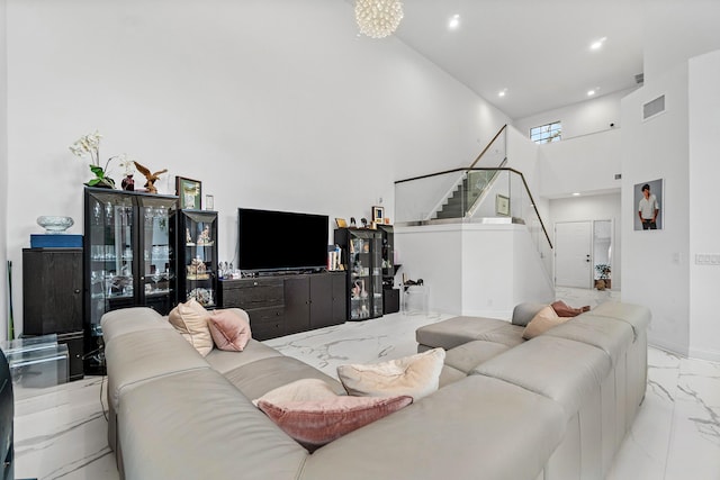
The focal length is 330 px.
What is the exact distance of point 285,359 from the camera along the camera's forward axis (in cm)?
242

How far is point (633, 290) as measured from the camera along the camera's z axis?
447 cm

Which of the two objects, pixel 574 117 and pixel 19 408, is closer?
pixel 19 408

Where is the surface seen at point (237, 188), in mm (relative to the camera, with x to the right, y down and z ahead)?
(-1740, -738, 4711)

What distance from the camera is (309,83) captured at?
18.2ft

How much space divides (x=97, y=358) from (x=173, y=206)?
1.70 m

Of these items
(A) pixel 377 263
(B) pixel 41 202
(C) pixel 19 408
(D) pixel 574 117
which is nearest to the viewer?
(C) pixel 19 408

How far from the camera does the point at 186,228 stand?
3.95 m

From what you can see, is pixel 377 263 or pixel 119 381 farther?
pixel 377 263

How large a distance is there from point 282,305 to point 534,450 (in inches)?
161

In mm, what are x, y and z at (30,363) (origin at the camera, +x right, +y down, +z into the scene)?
(-2896, 1089, 2908)

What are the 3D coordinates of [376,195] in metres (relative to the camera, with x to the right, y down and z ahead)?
(0.33, -0.90, 6.62)

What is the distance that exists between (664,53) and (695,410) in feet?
14.8

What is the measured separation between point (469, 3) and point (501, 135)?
309cm

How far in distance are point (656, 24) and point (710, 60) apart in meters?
1.32

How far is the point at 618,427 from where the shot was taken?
6.46 feet

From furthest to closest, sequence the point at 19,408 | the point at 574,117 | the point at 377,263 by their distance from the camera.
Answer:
the point at 574,117
the point at 377,263
the point at 19,408

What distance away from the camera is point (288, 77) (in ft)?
17.2

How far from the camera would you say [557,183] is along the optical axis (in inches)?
367

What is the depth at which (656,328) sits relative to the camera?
417cm

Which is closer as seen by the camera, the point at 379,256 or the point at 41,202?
the point at 41,202

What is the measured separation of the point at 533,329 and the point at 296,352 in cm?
261

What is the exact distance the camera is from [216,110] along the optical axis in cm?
449
